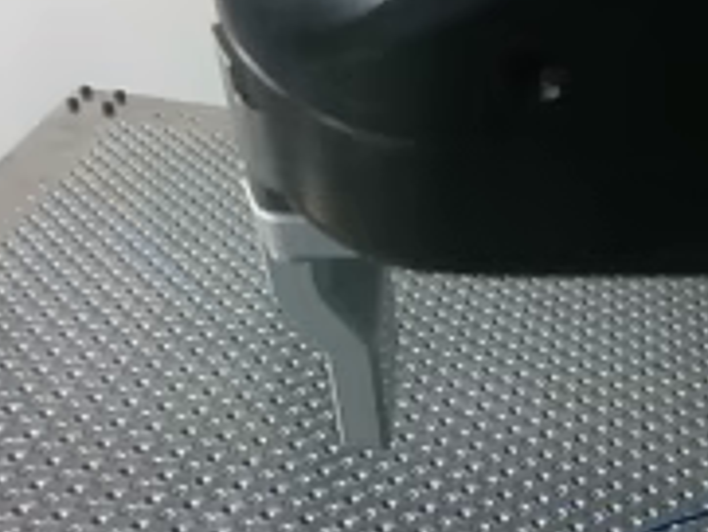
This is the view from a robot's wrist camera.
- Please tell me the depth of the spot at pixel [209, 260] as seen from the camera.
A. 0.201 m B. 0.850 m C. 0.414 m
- B
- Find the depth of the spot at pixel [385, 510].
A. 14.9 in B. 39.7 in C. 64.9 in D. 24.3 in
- D
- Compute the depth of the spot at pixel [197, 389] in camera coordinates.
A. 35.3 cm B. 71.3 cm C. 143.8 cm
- B
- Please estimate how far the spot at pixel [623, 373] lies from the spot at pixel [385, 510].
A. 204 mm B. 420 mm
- A
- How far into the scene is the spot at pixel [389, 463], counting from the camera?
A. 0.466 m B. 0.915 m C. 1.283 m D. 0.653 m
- D
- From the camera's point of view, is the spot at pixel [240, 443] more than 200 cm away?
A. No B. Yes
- A
